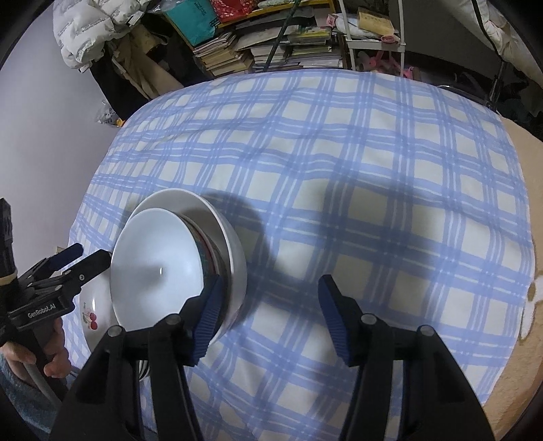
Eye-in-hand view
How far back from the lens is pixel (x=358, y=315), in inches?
Around 3.0 inches

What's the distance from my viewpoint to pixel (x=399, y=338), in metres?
Around 0.060 metres

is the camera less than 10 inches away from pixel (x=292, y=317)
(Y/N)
Y

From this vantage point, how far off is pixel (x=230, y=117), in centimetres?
Around 25.1 centimetres

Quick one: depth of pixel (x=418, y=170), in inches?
Around 5.8 inches

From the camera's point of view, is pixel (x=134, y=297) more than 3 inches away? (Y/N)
Y

